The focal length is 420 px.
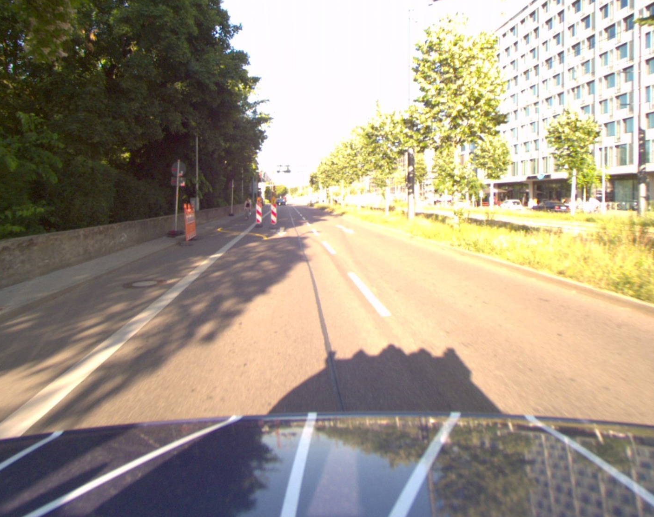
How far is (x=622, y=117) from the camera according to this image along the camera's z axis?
47053 mm

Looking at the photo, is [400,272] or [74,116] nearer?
[400,272]

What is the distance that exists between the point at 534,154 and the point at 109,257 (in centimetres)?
6681

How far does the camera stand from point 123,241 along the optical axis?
1208 cm

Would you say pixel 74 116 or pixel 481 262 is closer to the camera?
pixel 481 262

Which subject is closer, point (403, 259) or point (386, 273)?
point (386, 273)

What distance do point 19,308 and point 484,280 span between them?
7.75 m

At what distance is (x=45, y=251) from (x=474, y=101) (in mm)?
12040

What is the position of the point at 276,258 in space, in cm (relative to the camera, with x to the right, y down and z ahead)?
(-138, -3, 1153)

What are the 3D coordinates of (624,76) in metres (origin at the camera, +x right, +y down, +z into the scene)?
(33.22, -20.29, 46.15)

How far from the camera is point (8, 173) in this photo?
829 cm

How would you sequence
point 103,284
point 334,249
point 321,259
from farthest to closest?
point 334,249, point 321,259, point 103,284

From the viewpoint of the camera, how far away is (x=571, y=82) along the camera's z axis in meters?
54.7

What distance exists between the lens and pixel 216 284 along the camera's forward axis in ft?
27.2

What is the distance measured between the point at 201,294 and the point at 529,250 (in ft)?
23.9

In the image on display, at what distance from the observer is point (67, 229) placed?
12.1 m

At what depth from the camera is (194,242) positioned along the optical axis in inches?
630

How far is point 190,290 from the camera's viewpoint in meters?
7.88

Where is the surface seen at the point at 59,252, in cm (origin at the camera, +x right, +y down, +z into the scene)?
(-560, -14, 870)

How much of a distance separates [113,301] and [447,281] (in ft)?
19.4

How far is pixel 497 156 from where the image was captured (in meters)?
33.8

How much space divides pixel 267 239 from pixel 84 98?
7890 millimetres

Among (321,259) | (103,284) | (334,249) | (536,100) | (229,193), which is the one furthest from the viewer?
(536,100)
